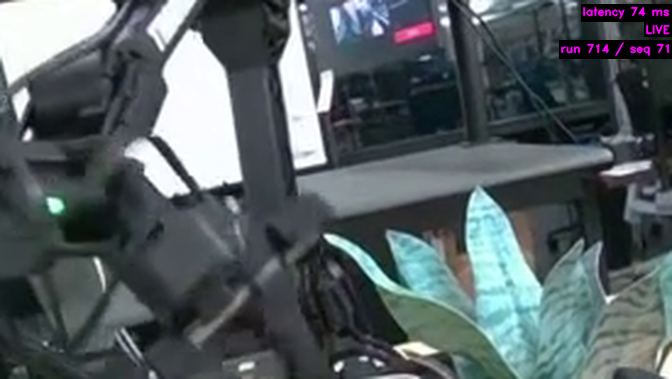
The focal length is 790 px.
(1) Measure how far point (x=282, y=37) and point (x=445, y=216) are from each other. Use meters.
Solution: I get 0.472 m.
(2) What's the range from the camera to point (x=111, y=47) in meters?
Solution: Close to 0.513 m.
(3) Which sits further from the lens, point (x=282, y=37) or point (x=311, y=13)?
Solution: Looks like point (x=311, y=13).
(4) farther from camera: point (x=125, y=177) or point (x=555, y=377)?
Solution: Point (x=125, y=177) is more distant.
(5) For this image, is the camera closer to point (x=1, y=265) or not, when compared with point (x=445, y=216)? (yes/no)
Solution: yes
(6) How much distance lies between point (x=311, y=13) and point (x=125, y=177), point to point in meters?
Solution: The distance is about 1.146 m.
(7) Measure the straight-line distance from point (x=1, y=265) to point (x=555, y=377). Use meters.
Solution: My estimate is 0.297 m.
